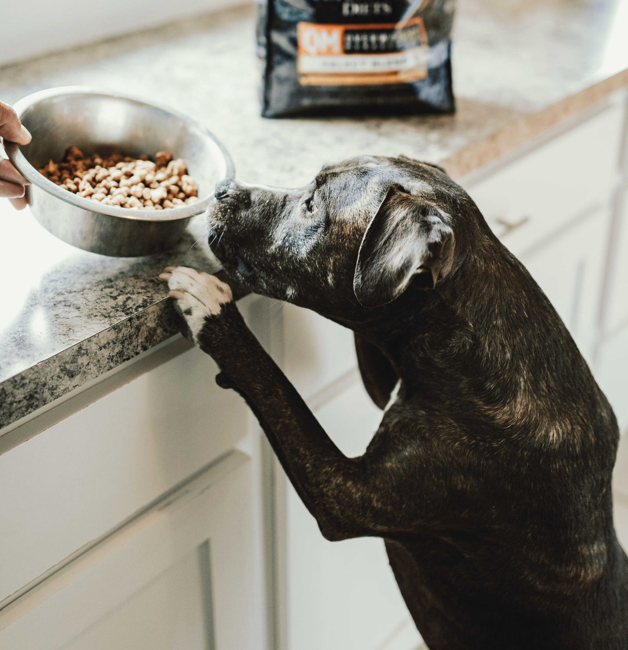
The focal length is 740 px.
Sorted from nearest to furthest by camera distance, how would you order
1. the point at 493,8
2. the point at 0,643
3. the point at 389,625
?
the point at 0,643 < the point at 389,625 < the point at 493,8

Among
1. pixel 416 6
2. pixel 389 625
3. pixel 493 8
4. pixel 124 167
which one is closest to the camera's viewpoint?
pixel 124 167

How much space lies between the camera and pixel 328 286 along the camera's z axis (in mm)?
985

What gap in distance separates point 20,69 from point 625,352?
1.81m

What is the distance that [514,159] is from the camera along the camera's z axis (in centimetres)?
149

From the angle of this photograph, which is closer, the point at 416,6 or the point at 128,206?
the point at 128,206

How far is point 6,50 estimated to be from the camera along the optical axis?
1.52 metres

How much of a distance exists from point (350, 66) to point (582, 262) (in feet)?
2.64

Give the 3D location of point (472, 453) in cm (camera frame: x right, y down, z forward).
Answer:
(21, 17, 99)

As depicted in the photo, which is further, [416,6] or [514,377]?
[416,6]

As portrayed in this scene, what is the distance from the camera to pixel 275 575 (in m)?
1.33

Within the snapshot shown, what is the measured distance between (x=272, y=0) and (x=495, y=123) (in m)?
0.48

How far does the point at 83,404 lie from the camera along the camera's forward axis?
88 centimetres

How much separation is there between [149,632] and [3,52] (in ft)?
3.80

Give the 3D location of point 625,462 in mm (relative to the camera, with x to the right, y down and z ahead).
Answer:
(1027, 454, 2449)

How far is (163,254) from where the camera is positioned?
3.39ft

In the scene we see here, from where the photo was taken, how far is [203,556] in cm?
114

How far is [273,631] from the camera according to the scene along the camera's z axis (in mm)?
1383

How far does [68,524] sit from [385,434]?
42 centimetres

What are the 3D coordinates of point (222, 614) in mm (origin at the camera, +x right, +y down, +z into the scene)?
(-147, 467, 1201)

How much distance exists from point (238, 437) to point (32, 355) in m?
0.39

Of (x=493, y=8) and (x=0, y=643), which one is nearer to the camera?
(x=0, y=643)

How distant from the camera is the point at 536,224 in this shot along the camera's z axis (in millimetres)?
1597
